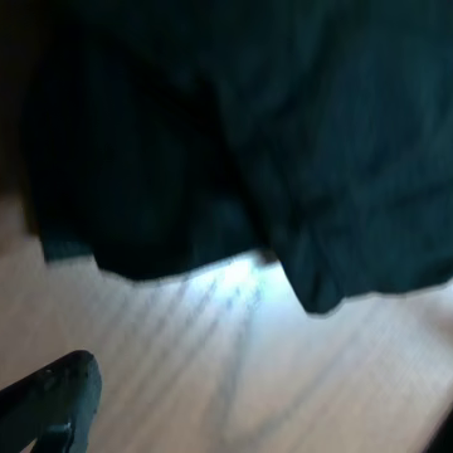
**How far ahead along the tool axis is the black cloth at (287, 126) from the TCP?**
About 0.035 m, forward only.

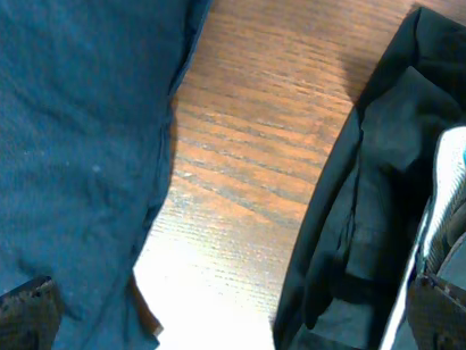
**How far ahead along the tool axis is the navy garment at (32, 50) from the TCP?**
About 0.122 m, forward only.

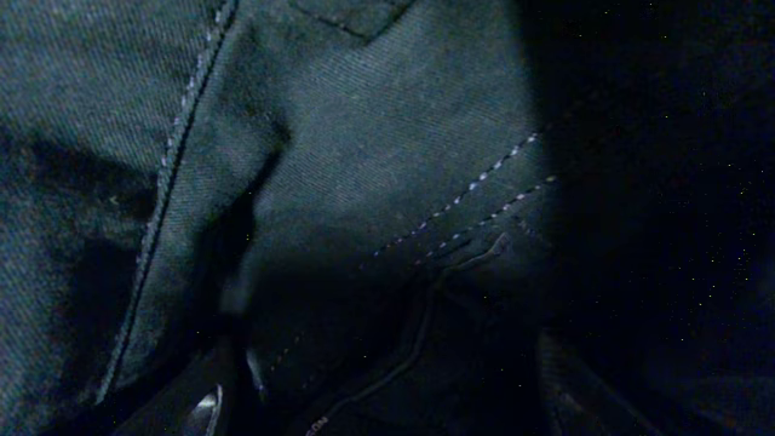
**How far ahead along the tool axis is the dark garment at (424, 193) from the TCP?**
About 0.018 m, forward only.

